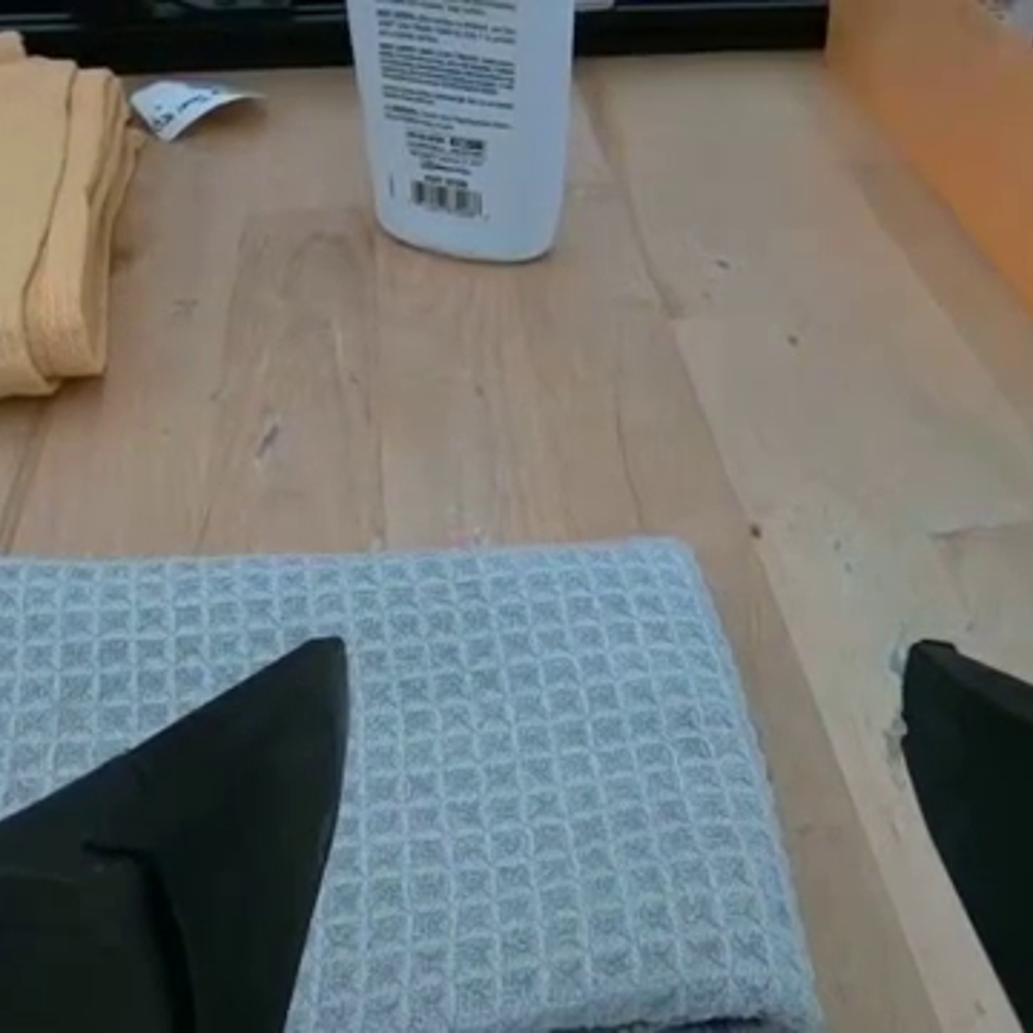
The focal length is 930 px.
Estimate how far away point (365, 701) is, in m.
0.18
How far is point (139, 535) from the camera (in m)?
0.24
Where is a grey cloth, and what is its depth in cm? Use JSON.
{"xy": [560, 899], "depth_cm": 15.5}
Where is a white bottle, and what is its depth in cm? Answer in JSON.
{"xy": [460, 58], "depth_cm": 27.5}
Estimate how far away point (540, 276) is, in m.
0.32
